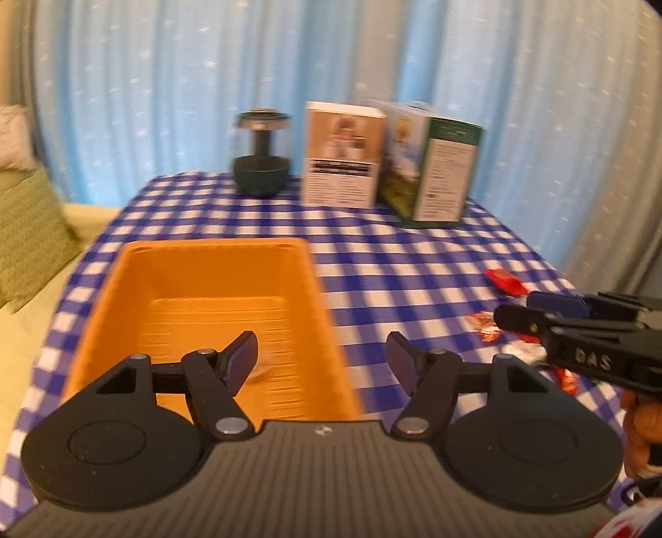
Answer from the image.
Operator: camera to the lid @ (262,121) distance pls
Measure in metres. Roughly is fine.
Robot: 0.52m.
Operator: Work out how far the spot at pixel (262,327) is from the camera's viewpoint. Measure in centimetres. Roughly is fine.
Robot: 32cm.
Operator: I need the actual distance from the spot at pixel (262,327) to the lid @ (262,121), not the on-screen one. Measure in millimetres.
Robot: 387mm.
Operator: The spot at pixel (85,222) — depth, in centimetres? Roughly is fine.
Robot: 86cm.
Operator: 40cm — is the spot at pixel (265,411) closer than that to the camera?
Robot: Yes.
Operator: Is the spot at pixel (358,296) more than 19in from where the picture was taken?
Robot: No.
